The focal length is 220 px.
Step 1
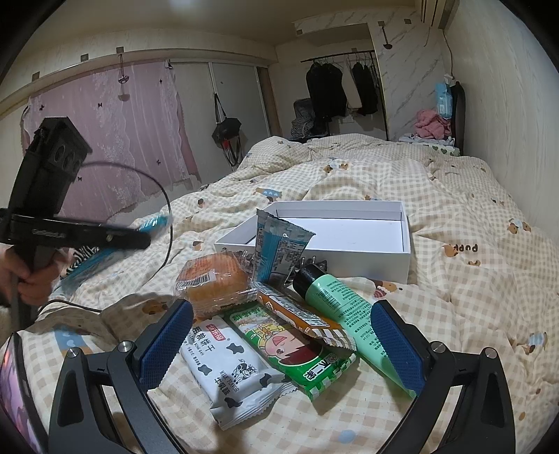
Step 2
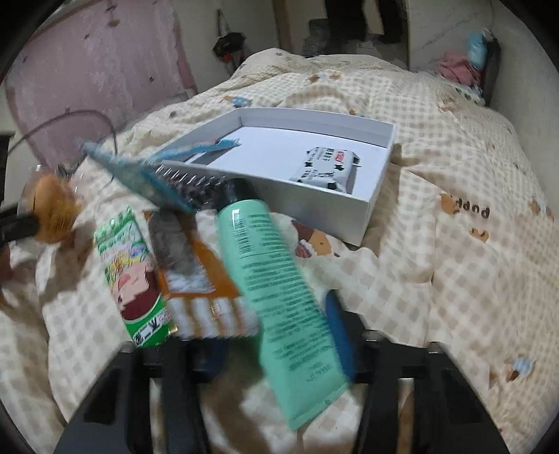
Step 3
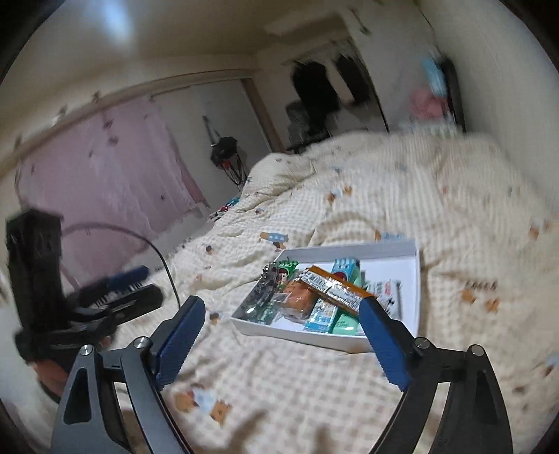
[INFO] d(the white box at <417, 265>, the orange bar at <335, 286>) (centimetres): 12.1
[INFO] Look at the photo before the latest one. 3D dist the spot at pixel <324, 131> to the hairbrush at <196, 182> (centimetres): 20.2
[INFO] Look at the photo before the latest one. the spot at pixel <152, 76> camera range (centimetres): 103.9
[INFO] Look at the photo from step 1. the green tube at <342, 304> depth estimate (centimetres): 15.6
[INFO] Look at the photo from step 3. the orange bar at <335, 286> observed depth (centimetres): 27.7
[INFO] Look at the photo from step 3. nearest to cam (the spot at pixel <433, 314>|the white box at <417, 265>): spot at pixel <433, 314>
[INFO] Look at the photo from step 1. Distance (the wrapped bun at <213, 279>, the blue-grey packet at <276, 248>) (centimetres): 5.7
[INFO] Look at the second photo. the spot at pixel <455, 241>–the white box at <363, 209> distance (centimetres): 9.6
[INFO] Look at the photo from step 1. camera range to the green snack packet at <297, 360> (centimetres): 12.2
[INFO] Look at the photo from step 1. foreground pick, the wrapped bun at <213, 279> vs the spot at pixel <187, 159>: wrapped bun at <213, 279>
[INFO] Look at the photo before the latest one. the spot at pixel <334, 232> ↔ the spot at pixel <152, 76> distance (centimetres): 180.3
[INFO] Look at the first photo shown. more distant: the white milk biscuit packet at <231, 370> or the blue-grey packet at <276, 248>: blue-grey packet
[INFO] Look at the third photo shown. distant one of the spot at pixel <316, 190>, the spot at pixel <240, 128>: spot at pixel <240, 128>
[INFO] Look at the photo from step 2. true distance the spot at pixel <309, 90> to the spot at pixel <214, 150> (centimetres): 20.6
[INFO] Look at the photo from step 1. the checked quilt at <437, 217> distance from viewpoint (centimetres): 29.0
